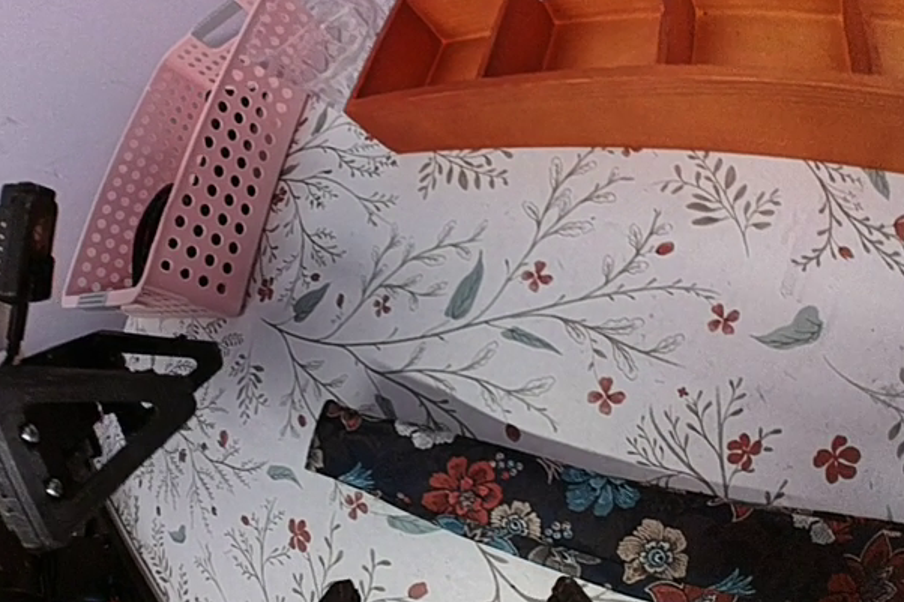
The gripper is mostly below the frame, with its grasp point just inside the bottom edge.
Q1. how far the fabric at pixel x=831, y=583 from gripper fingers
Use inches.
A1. 5.0

